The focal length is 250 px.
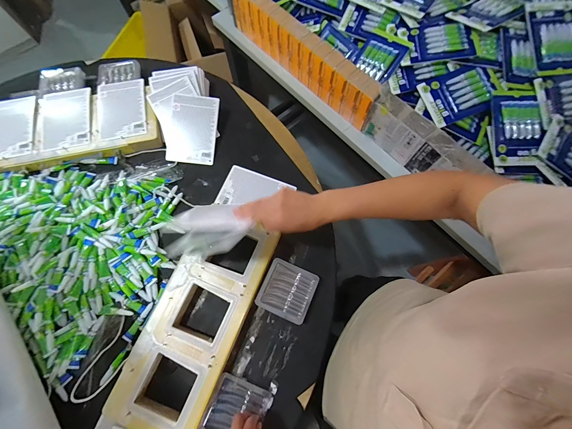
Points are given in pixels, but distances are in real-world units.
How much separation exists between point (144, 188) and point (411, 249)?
1398 mm

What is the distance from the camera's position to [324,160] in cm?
158.7

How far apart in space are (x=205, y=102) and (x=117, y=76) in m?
0.282

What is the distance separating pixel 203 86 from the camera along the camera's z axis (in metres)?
0.651

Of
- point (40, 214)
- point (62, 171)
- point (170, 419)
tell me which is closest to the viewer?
point (170, 419)

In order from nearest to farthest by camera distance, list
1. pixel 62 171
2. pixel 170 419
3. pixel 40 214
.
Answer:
pixel 170 419, pixel 40 214, pixel 62 171

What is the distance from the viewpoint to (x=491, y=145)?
58.5 cm

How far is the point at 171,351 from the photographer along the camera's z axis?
47.2 cm

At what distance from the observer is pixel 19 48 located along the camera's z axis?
170.5 cm

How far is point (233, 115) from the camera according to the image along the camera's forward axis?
67.3 cm

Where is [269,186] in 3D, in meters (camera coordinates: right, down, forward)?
(-0.040, -0.068, 0.616)

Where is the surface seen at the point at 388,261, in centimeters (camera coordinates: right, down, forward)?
(55.0, 25.2, 136.2)

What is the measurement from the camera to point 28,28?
1723 millimetres

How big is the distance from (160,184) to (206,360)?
39.6cm

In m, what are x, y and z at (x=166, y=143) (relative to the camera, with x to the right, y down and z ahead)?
(-0.300, -0.178, 0.638)

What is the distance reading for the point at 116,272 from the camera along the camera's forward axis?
53.2 cm

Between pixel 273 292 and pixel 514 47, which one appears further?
pixel 514 47

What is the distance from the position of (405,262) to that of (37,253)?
1.390m

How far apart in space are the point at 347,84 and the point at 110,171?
60.4 centimetres

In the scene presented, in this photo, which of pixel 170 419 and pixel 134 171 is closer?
pixel 170 419

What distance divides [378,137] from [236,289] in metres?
0.489

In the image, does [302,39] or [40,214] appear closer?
[40,214]

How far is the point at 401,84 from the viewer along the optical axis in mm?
622
